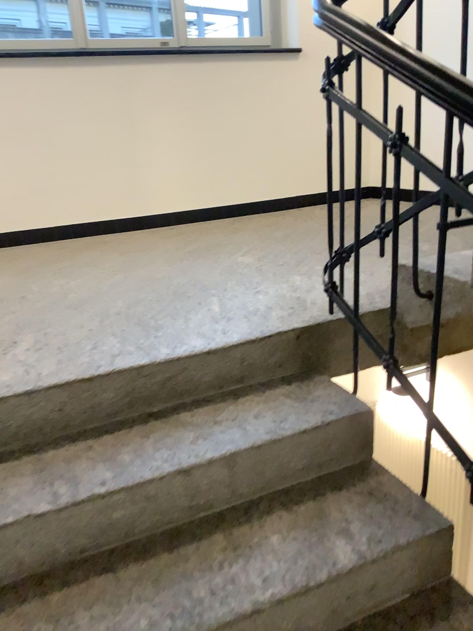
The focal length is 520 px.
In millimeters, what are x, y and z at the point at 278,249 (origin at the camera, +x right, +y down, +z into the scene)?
(220, -306, 2684)

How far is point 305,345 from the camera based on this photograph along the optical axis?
65.0 inches

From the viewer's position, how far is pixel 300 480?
138cm

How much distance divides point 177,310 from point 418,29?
9.21 feet

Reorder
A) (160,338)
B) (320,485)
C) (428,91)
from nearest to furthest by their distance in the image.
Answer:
1. (428,91)
2. (320,485)
3. (160,338)

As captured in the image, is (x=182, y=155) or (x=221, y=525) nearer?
(x=221, y=525)

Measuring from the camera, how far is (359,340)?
1680 mm

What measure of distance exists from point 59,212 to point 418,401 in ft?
8.93

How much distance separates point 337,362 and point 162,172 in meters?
2.30

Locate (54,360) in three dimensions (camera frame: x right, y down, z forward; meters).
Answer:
(-0.52, 0.15, 1.50)

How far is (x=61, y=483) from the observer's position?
1.19m

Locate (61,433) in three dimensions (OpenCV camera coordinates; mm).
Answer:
(-465, 335, 1399)

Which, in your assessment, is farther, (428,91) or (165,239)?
(165,239)

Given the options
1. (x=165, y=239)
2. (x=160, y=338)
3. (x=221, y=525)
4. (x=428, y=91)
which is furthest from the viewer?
(x=165, y=239)

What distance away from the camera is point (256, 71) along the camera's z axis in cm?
363

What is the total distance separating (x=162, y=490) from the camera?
1.23 metres

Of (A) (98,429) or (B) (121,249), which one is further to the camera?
(B) (121,249)

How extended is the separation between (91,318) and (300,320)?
2.40ft

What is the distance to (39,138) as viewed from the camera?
3.18 m

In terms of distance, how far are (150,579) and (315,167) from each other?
3383mm

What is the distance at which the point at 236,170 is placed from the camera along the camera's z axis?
3762mm

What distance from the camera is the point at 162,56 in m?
3.34

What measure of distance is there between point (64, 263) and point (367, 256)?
1.52m
